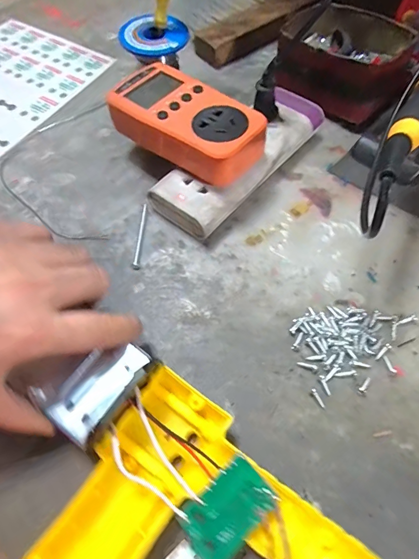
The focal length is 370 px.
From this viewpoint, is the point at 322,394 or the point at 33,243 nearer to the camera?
the point at 33,243

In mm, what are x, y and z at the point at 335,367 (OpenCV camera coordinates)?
(85, 60, 254)

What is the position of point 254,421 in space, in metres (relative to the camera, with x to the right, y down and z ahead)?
(0.029, 0.091, 0.240)

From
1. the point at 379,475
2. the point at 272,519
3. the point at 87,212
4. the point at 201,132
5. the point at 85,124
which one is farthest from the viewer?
the point at 85,124

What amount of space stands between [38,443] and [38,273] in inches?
4.62

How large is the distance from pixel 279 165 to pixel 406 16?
181 millimetres

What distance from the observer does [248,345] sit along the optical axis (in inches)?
10.40

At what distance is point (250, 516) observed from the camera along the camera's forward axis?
0.194 metres

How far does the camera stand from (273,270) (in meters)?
0.294

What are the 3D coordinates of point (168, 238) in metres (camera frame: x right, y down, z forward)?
(-0.034, -0.034, 0.309)

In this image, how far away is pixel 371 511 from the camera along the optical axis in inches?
8.49

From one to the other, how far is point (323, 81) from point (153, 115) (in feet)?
0.591

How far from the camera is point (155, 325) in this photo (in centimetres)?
27.1

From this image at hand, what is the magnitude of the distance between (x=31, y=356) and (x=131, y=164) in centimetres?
22.2

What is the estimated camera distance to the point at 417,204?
0.324m

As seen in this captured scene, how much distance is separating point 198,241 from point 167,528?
19.6 cm

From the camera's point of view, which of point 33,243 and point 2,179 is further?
point 2,179

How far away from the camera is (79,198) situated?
33.2 centimetres

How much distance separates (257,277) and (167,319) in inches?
3.02

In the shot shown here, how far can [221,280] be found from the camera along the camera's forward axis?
290 mm

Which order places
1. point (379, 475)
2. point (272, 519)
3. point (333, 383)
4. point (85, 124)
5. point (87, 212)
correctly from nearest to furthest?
point (272, 519)
point (379, 475)
point (333, 383)
point (87, 212)
point (85, 124)

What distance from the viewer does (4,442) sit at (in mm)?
233
